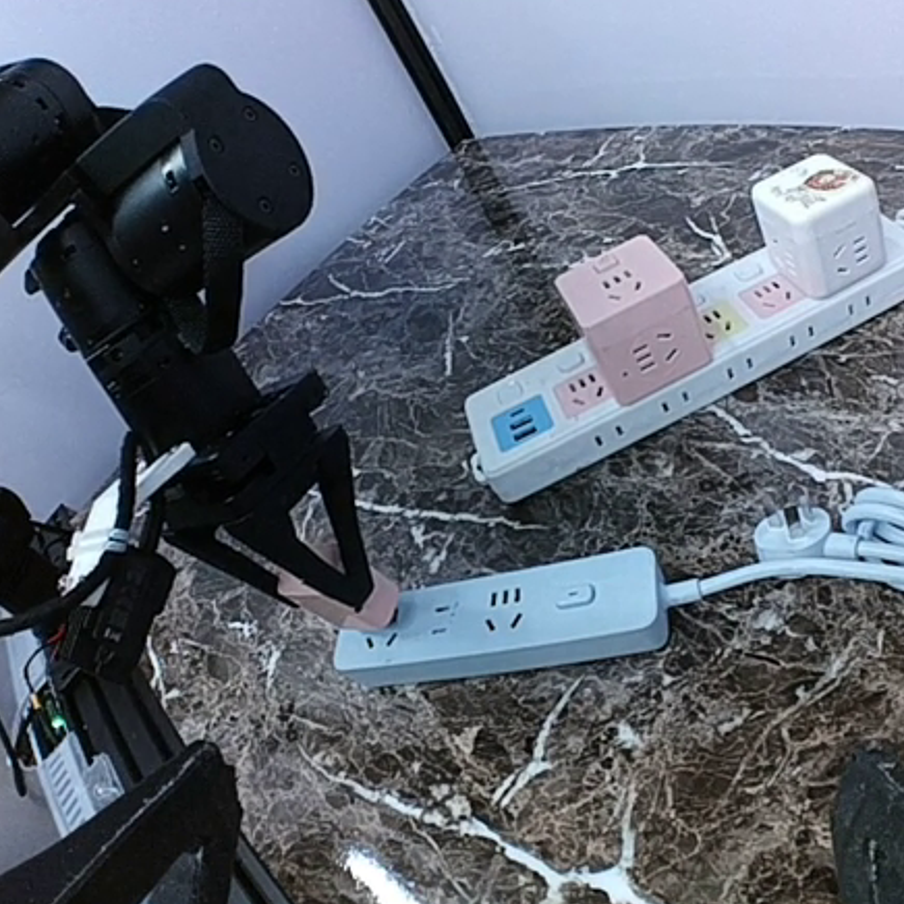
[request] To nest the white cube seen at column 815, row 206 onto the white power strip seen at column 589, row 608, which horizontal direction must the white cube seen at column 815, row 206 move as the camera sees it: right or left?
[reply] Left.
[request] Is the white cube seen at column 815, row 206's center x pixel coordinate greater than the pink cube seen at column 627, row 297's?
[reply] Yes.
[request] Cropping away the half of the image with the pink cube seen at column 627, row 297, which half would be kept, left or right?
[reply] Left.
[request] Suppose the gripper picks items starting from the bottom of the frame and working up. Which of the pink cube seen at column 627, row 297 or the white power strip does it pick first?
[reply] The white power strip.
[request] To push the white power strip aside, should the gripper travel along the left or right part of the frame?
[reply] Right.
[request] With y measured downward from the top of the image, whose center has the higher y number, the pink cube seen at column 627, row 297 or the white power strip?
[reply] The white power strip.
